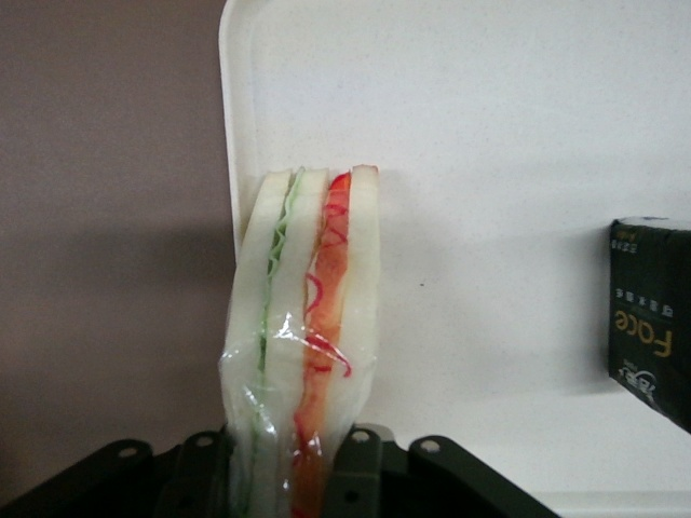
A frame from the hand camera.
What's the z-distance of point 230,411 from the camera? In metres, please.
0.119 metres
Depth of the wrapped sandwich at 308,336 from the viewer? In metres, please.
0.123 metres
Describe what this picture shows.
A black gripper is at a sandwich in clear plastic wrap over a white tray, with a dark printed box at the right edge.
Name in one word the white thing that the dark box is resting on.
Tray
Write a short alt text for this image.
Robot gripper with a plastic-wrapped sandwich above a white tray.
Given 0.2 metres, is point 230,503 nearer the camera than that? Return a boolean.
true
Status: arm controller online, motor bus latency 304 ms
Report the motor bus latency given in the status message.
The motor bus latency is 304 ms.
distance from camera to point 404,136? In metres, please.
0.184 metres
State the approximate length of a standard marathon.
About 42.2 kilometres
